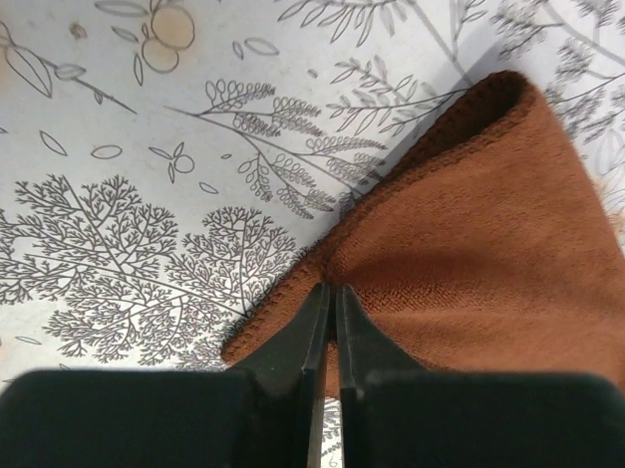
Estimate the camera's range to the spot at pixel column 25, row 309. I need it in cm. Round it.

It's roughly 14 centimetres from the lens.

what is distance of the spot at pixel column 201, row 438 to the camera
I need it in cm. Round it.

3 centimetres, roughly.

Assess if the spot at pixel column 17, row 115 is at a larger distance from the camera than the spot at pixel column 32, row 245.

No

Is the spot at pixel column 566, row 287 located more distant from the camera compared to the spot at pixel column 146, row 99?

Yes

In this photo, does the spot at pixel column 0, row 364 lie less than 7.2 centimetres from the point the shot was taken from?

No

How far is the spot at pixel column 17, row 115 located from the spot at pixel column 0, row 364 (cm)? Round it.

~9 centimetres

